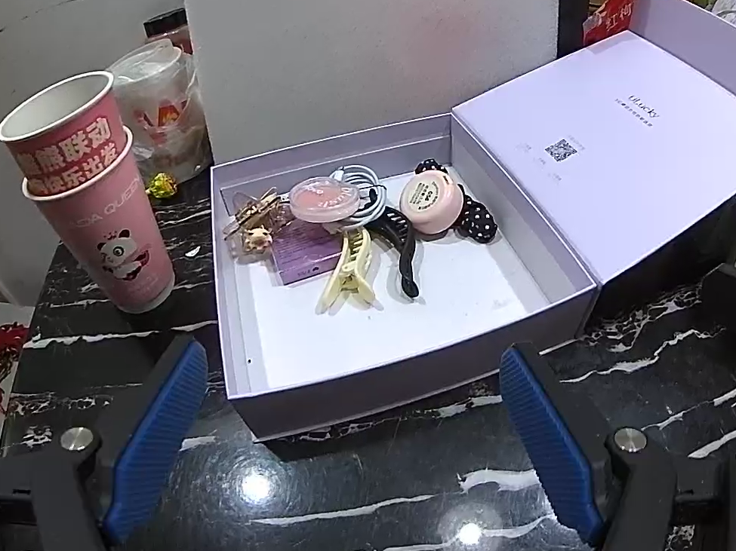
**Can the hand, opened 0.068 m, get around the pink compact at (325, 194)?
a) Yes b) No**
a)

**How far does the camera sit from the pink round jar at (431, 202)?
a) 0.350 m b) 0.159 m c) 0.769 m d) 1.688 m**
a)

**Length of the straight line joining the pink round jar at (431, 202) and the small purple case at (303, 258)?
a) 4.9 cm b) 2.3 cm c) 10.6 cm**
c)

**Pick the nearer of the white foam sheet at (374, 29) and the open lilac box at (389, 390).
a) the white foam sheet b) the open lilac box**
b)

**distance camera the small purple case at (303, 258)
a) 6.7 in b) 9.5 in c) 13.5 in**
c)

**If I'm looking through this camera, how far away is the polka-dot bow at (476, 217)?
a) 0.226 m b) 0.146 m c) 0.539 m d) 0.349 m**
d)

